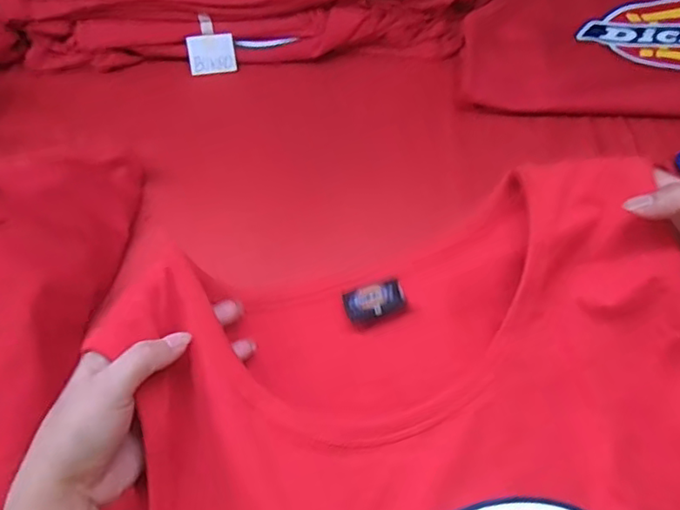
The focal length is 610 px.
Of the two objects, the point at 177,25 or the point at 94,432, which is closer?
the point at 94,432

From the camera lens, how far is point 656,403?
0.376m

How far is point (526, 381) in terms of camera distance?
0.383m

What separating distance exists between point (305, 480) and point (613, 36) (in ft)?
1.940

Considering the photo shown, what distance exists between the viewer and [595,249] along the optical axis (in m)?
0.398

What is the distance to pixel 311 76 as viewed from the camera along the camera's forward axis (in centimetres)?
70.4

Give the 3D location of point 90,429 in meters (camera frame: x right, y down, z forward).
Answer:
(-0.132, 0.092, 0.320)

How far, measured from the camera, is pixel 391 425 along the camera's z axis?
37.1 centimetres

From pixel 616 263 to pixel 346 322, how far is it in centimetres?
17.7

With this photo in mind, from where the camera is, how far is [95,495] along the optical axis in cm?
33.7

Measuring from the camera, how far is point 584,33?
0.680 metres

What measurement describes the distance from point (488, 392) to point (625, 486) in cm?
9.6

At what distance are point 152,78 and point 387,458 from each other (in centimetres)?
54.8

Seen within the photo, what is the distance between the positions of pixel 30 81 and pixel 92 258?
33.8 centimetres

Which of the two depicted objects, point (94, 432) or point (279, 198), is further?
point (279, 198)

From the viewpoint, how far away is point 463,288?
405 mm

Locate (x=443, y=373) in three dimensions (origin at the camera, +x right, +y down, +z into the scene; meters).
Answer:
(0.065, 0.074, 0.383)

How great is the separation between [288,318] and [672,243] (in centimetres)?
25.3

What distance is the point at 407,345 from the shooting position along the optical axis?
393 mm

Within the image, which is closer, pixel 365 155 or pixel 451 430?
pixel 451 430

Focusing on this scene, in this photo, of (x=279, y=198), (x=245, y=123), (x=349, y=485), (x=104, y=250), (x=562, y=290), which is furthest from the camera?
(x=245, y=123)

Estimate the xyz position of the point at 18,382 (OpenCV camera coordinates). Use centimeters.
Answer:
(-23.8, 9.5, 44.9)

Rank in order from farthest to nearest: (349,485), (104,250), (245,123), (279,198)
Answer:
(245,123) > (279,198) > (104,250) > (349,485)
